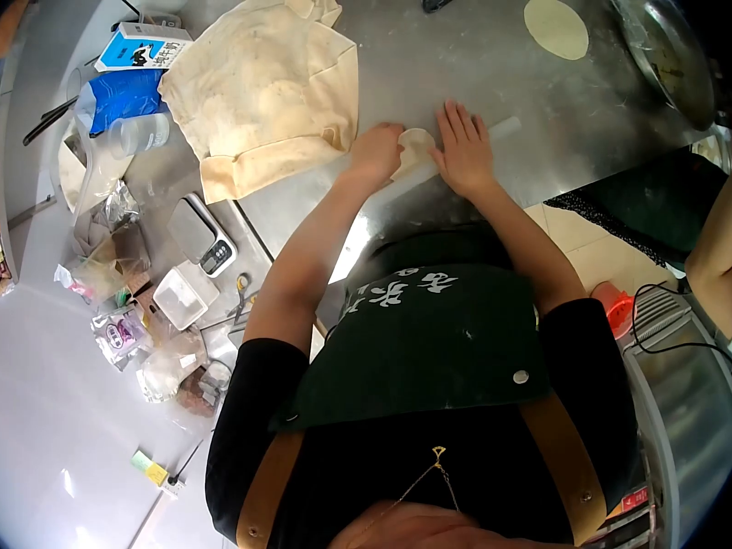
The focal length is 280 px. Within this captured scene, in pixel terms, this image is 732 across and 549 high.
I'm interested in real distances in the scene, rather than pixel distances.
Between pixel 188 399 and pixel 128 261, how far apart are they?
547 mm

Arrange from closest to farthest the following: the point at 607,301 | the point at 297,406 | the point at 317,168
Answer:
the point at 297,406
the point at 317,168
the point at 607,301

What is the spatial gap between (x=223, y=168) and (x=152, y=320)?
575 mm

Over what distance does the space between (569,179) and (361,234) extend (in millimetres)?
426

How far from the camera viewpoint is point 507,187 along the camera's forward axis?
0.453m

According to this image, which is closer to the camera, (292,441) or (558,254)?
(292,441)

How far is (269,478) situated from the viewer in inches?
6.62

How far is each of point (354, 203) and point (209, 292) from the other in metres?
0.512

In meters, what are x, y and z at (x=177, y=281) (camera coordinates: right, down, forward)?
(-0.573, 0.021, 0.717)

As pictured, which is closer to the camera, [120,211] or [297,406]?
[297,406]

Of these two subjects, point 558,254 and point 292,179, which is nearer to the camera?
point 558,254

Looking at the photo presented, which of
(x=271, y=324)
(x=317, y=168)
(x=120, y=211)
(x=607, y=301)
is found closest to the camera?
(x=271, y=324)

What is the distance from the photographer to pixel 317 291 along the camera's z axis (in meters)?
0.343

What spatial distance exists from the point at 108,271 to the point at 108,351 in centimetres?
29.2

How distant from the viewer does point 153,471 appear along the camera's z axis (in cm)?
61.1

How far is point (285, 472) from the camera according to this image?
0.172 m

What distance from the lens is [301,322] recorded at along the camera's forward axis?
32.4cm

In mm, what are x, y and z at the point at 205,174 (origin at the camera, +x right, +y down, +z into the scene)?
(-341, -217, 505)

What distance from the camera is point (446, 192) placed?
0.496 meters

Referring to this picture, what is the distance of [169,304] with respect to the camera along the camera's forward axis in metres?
0.719

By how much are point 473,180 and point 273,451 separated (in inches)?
16.33

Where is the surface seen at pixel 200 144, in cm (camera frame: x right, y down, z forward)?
(-35.9, -29.1, 49.1)

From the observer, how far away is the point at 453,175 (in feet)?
1.301
